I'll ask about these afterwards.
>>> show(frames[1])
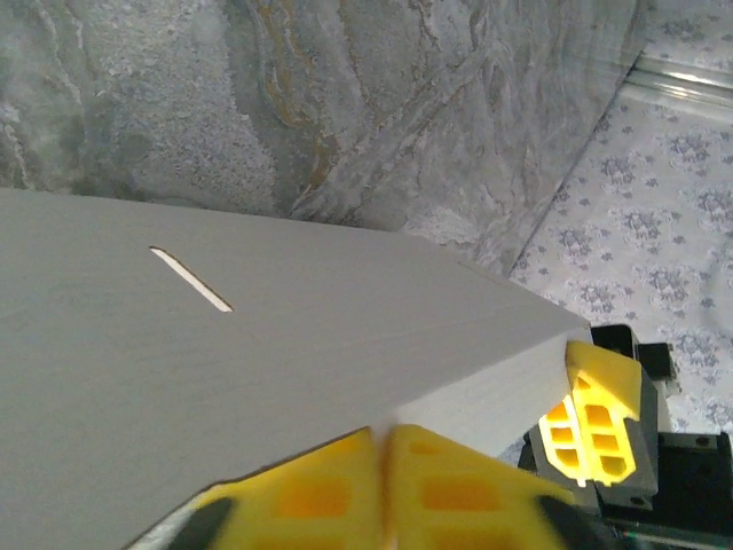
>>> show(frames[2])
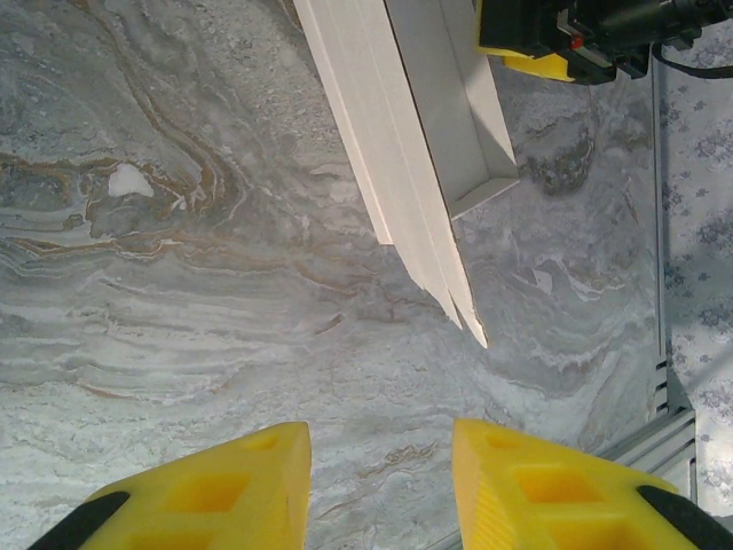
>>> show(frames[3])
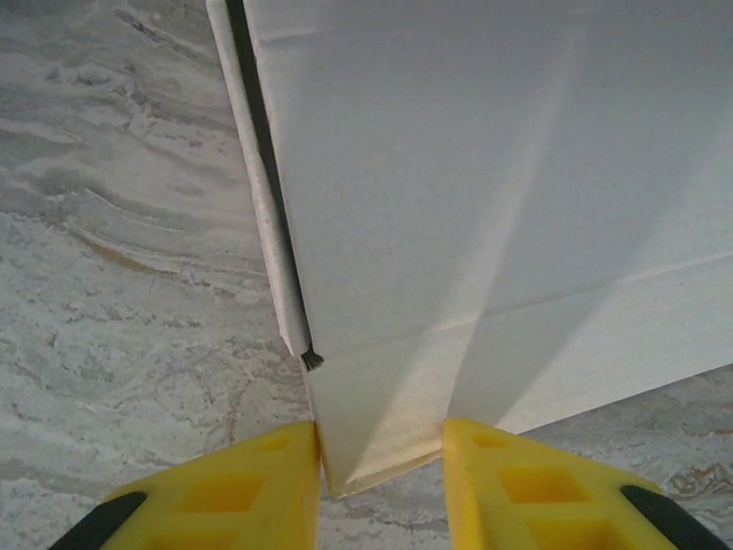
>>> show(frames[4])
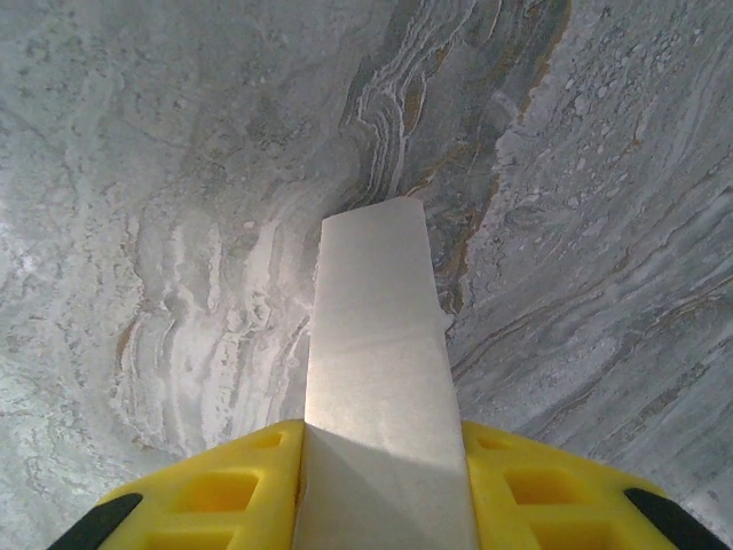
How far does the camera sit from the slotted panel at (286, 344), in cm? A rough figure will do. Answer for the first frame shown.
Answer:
The distance between the lens and the slotted panel at (286, 344) is 10 centimeters.
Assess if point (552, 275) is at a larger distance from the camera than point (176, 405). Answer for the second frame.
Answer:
Yes
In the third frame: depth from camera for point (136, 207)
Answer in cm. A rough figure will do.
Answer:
In camera coordinates, point (136, 207) has a depth of 11 centimeters.
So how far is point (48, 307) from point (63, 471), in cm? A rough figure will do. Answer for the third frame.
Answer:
Straight-line distance, point (48, 307) to point (63, 471): 4 centimeters.
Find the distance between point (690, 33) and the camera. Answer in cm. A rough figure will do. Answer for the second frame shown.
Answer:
The distance between the lens and point (690, 33) is 25 centimeters.
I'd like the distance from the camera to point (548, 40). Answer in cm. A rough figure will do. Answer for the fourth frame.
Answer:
The z-distance from the camera to point (548, 40) is 12 centimeters.
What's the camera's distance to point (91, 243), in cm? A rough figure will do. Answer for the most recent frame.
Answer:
Point (91, 243) sits 12 centimeters from the camera.
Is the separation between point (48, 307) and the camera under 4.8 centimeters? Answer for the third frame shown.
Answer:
No
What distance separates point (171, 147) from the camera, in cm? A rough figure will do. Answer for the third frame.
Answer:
From where the picture was taken, point (171, 147) is about 11 centimeters away.
